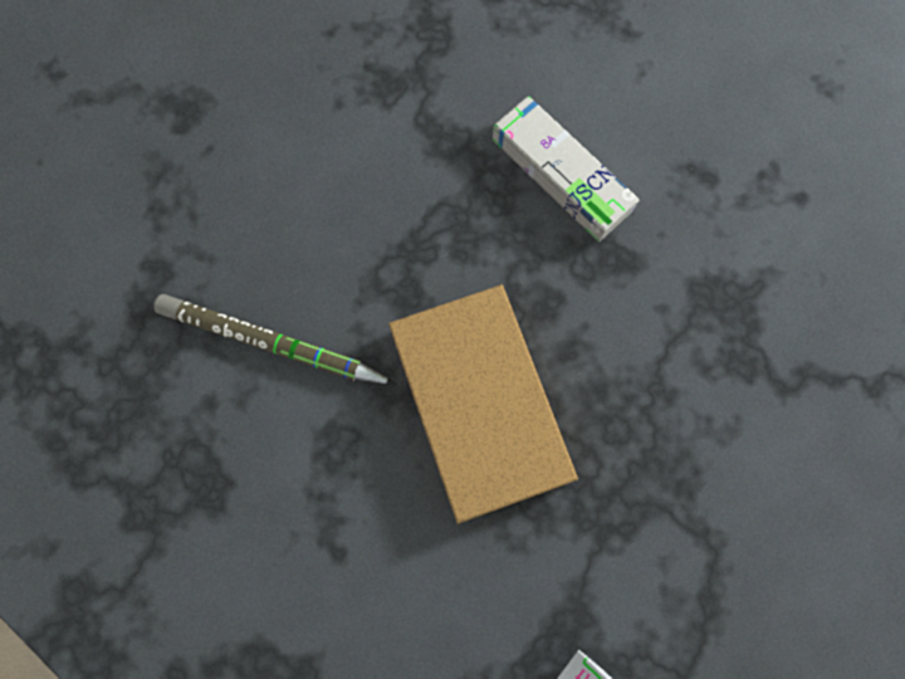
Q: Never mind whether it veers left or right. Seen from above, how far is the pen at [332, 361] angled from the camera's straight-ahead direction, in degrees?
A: 70 degrees
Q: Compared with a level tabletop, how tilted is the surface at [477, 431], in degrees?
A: 0 degrees
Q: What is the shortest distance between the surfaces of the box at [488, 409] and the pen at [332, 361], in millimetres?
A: 5mm
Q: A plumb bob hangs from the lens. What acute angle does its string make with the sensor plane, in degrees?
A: 77 degrees
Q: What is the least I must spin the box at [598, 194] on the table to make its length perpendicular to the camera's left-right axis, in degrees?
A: 42 degrees
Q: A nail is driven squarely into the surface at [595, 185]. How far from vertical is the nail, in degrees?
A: 0 degrees
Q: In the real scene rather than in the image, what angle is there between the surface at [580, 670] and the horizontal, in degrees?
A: 60 degrees
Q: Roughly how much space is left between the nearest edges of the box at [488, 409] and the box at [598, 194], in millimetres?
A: 53mm
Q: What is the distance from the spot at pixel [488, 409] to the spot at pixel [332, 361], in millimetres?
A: 73mm
